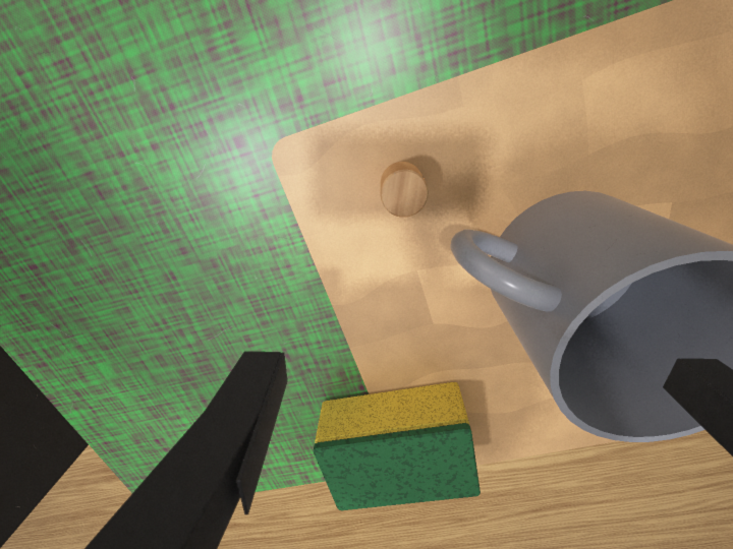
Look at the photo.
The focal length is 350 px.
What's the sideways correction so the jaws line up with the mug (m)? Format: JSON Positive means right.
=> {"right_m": 0.108}
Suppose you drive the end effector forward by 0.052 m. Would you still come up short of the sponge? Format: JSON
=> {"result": true}
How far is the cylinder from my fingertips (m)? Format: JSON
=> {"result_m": 0.093}
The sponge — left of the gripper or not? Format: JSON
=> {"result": true}
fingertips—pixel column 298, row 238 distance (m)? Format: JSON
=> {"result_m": 0.134}
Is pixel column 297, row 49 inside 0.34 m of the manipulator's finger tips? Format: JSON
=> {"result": true}
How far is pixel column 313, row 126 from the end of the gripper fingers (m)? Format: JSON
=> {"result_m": 0.138}
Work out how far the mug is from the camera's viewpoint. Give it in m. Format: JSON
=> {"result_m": 0.189}
